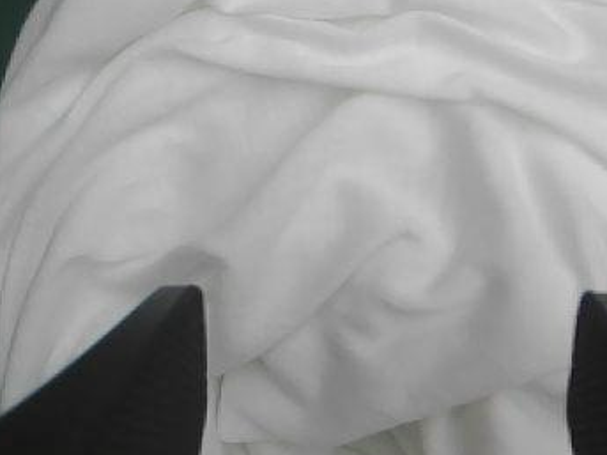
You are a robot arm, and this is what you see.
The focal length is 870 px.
(1) pointing at the crumpled white T-shirt at x=381, y=92: required horizontal and vertical move
In cm, please.
Solution: 0.1 left / 0.8 up
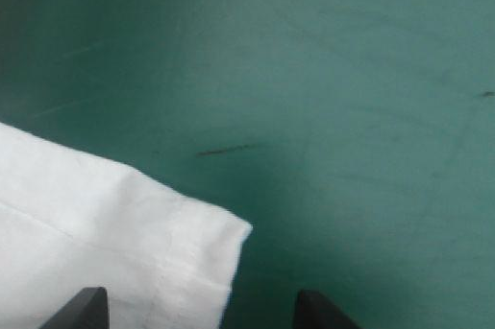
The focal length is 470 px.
(2) pointing at the sleeve hem at x=196, y=269: required horizontal and vertical move
In cm, please.
Solution: 0.1 left / 0.7 up
